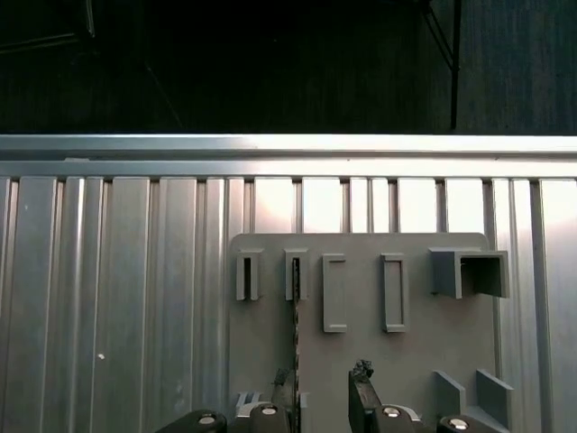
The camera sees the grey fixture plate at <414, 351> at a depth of 28.1 centimetres.
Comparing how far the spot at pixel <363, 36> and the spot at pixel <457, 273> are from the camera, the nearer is the spot at pixel <457, 273>.
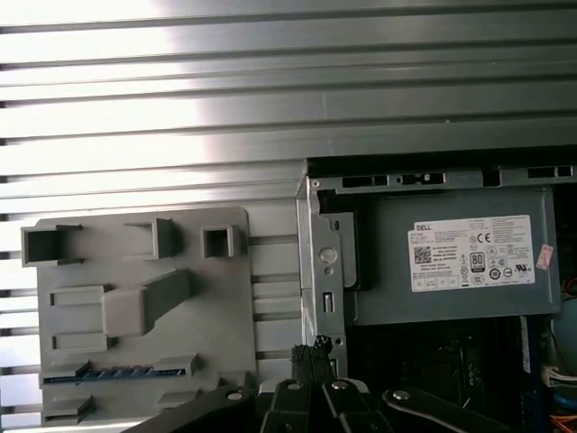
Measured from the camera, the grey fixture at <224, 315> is 36.5 centimetres away.
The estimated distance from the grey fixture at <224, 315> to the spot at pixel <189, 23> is 31.2 centimetres.
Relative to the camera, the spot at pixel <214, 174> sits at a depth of 37.5 centimetres.
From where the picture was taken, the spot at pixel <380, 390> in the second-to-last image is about 27.9 centimetres away.
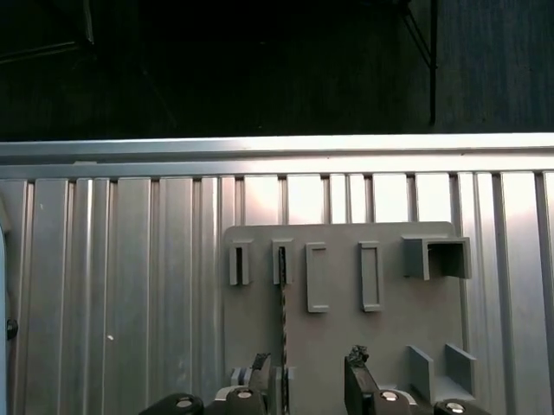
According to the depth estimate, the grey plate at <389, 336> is 30.1 centimetres from the camera.
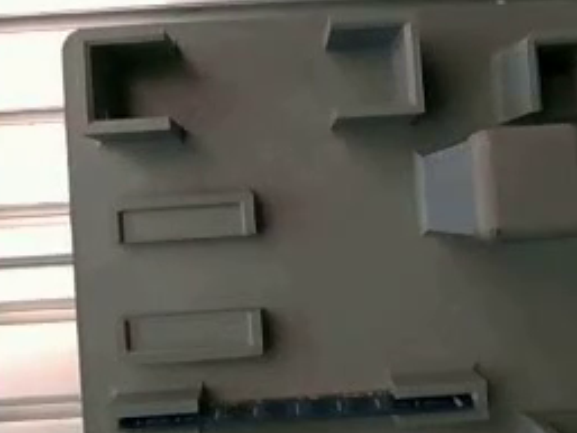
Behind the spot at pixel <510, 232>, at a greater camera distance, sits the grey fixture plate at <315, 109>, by 13.5 centimetres.
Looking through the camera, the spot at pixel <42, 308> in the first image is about 28.8 centimetres away.
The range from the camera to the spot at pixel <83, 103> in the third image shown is 115.2 centimetres.
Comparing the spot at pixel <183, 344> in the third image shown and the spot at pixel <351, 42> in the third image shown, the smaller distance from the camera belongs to the spot at pixel <183, 344> in the third image shown.
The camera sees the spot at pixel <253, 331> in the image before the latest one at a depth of 30.3 centimetres.
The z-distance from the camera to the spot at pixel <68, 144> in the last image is 36.3 centimetres.
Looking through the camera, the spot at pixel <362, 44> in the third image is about 114.4 centimetres away.
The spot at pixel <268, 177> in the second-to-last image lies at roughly 31.9 centimetres from the camera.
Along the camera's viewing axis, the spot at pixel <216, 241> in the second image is 35.0 centimetres out.
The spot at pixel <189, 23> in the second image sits 37.9 centimetres from the camera.
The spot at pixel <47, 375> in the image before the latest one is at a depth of 30.8 centimetres.
